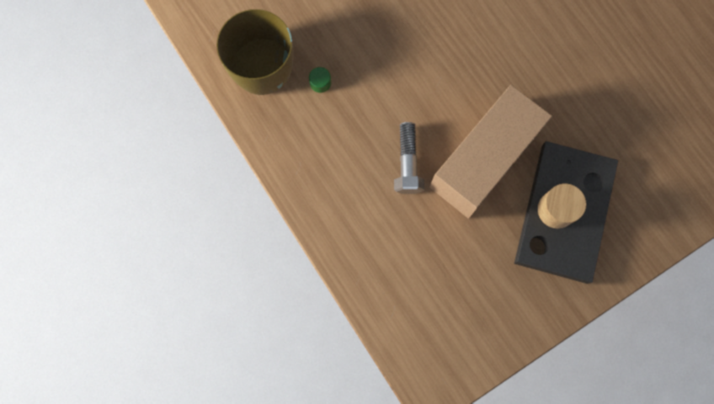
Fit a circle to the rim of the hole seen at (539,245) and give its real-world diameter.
~2 centimeters.
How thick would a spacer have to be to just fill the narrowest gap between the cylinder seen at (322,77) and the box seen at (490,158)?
~17 centimeters.
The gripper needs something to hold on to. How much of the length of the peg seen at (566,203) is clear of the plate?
~4 centimeters.
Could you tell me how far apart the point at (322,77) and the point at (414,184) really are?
~17 centimeters.
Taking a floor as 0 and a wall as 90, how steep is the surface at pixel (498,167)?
~0°.
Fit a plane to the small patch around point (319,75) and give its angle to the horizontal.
~0°.
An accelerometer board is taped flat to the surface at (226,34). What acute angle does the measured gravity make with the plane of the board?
~2°.
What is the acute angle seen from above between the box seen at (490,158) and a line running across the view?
~50°.
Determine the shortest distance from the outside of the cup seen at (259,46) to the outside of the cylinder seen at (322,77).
~2 centimeters.
